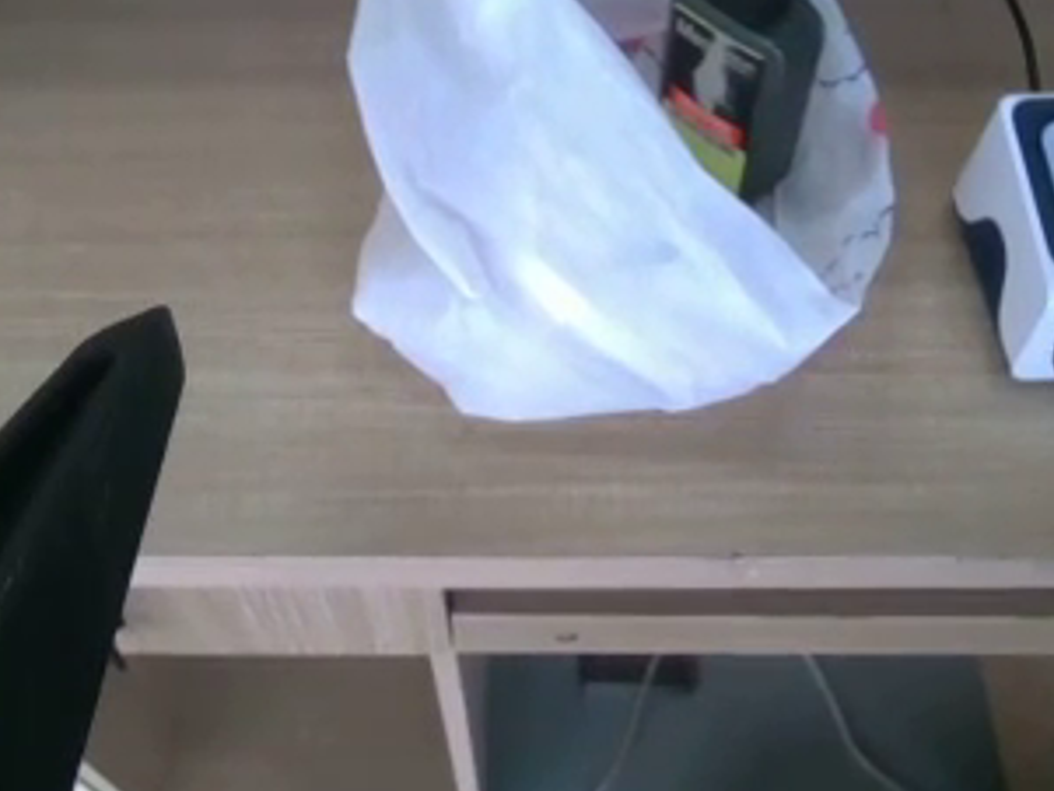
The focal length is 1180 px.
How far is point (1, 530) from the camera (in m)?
0.10
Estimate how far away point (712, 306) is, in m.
0.41
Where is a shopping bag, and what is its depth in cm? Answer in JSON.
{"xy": [544, 229], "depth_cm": 41.8}
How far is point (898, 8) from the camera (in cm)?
59.9
